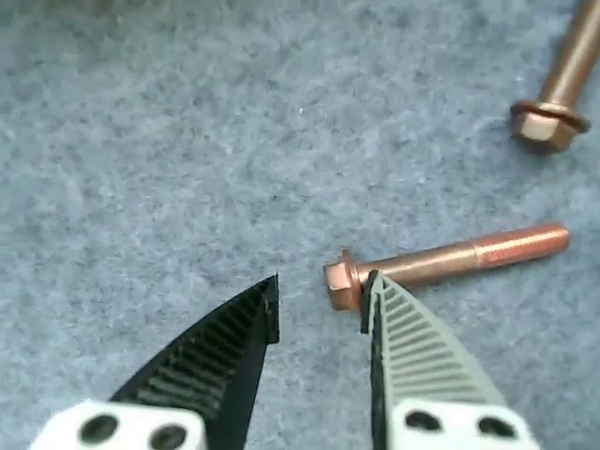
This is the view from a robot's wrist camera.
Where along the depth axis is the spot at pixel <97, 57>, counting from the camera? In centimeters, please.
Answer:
About 11.7 centimeters.
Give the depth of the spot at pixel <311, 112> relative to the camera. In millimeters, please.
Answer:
About 119 millimeters.
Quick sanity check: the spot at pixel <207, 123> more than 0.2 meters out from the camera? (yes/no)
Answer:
No.
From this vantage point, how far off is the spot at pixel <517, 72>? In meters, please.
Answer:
About 0.116 meters.
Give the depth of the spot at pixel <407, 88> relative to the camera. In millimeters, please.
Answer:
About 117 millimeters.
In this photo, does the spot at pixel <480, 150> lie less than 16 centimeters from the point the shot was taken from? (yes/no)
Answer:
Yes.
